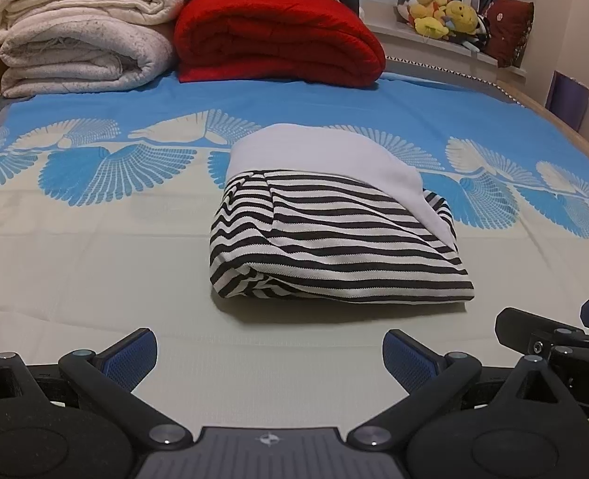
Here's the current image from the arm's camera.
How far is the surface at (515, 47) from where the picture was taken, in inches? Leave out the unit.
48.0
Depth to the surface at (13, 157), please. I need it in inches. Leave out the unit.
19.0
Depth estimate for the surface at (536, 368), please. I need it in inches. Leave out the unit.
3.0
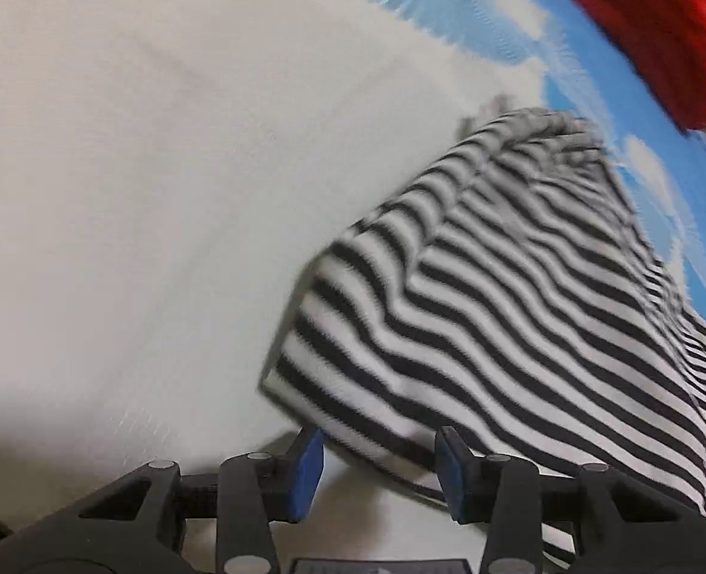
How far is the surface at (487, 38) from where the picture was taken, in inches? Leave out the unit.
14.4
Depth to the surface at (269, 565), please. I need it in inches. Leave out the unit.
2.3
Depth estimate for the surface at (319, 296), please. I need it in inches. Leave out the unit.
6.3
